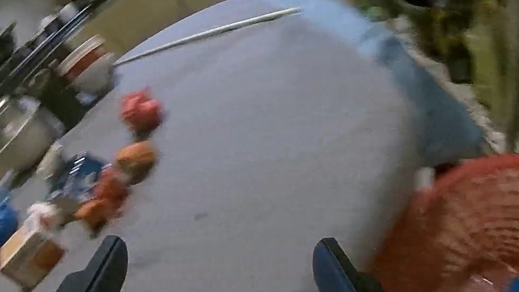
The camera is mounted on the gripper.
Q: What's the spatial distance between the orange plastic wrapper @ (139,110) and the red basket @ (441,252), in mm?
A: 377 mm
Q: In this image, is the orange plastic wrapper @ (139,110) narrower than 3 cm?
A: no
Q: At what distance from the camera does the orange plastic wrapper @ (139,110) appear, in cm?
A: 40.8 cm
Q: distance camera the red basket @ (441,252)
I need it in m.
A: 0.238 m
